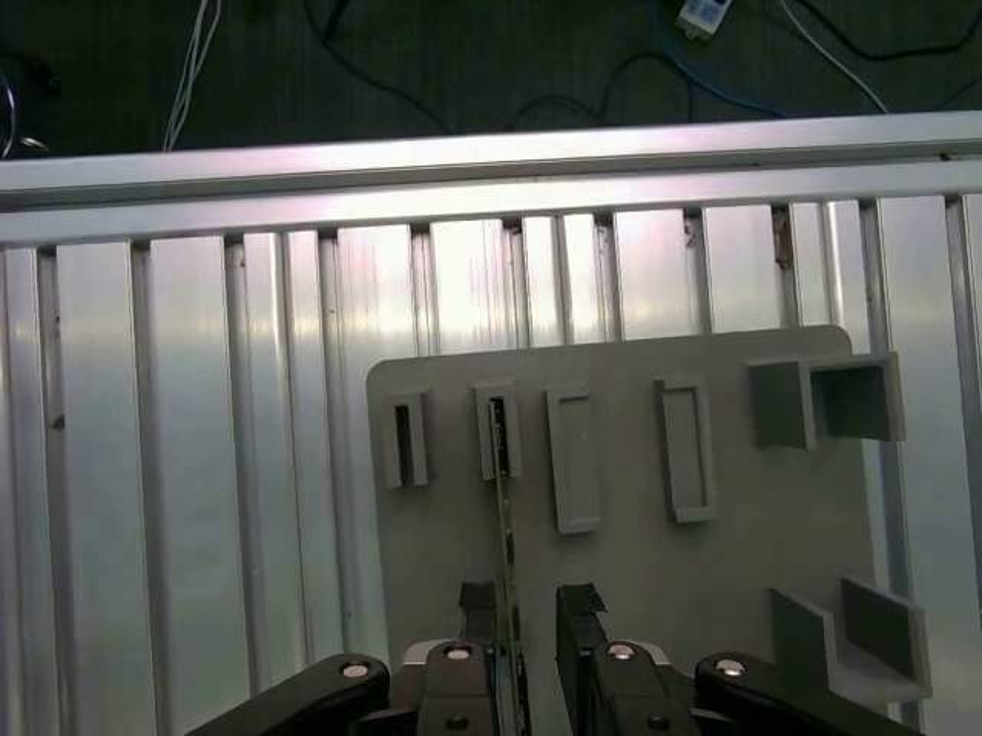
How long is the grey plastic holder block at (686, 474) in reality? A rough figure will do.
2in

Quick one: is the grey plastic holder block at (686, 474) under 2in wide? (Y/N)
Y

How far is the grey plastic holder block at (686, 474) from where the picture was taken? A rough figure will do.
10in

